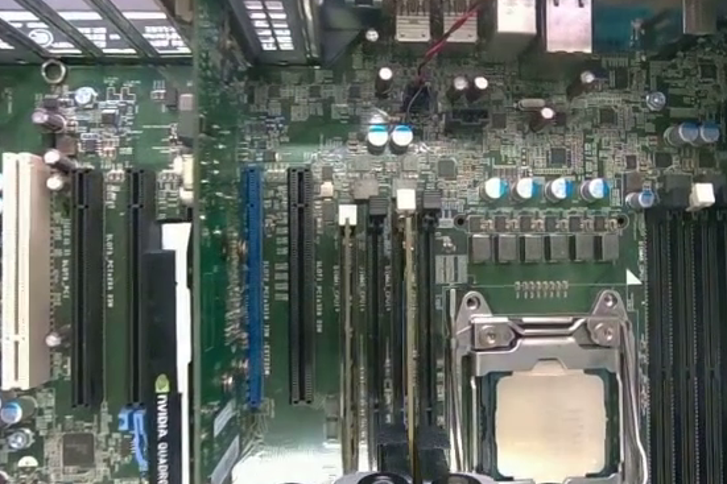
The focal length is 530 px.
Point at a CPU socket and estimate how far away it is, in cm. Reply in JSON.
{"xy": [549, 412], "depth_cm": 20.1}
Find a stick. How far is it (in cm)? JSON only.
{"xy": [410, 319], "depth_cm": 19.9}
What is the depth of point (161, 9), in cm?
16.0
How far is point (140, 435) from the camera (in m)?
0.19
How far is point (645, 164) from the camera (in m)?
0.21
